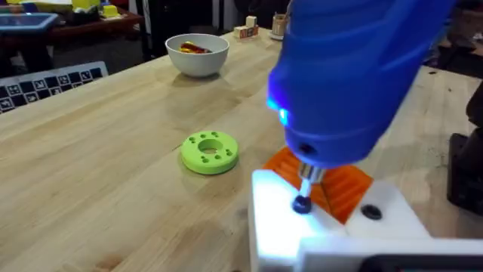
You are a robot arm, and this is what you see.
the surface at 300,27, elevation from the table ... 265 mm.
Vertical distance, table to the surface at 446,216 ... 0 mm.
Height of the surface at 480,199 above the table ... 21 mm.
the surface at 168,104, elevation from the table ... 0 mm.
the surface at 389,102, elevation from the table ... 247 mm.
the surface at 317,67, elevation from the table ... 256 mm.
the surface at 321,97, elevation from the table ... 248 mm.
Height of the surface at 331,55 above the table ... 260 mm.
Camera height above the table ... 286 mm.
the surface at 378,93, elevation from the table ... 251 mm.
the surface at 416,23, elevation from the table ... 270 mm.
